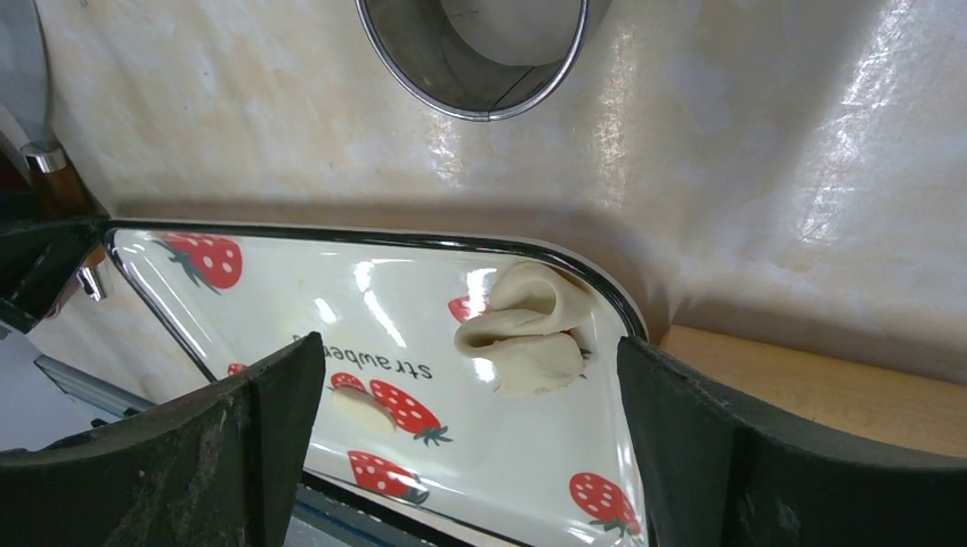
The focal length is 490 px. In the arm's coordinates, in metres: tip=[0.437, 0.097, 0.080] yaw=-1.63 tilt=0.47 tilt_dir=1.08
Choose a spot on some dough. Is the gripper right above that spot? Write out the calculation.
Dough: at (354, 401)
Where the gripper would land: (526, 257)
Error right in the picture ~ -0.118 m
Error up in the picture ~ -0.166 m
Picture right, in the arm's axes = (cos(yaw), sin(yaw)) = (cos(-1.63), sin(-1.63)) = (-0.059, -0.998)
Picture up, in the arm's axes = (-sin(yaw), cos(yaw)) = (0.998, -0.059)
Move = error right * picture right + error up * picture up = -0.118 * (-0.059, -0.998) + (-0.166) * (0.998, -0.059) = (-0.159, 0.128) m
Target = tip + move = (0.437, 0.097) + (-0.159, 0.128) = (0.278, 0.225) m
Length of the move = sqrt((-0.159)**2 + 0.128**2) = 0.204 m
Lined up (within 0.02 m)? 0.204 >= 0.02, so no
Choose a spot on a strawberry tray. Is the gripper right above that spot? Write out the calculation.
Strawberry tray: at (518, 466)
Where the gripper would land: (526, 257)
Error right in the picture ~ -0.002 m
Error up in the picture ~ -0.176 m
Picture right, in the arm's axes = (cos(yaw), sin(yaw)) = (cos(-1.63), sin(-1.63)) = (-0.059, -0.998)
Picture up, in the arm's axes = (-sin(yaw), cos(yaw)) = (0.998, -0.059)
Move = error right * picture right + error up * picture up = -0.002 * (-0.059, -0.998) + (-0.176) * (0.998, -0.059) = (-0.176, 0.012) m
Target = tip + move = (0.437, 0.097) + (-0.176, 0.012) = (0.261, 0.109) m
Length of the move = sqrt((-0.176)**2 + 0.012**2) = 0.176 m
Lined up (within 0.02 m)? 0.176 >= 0.02, so no
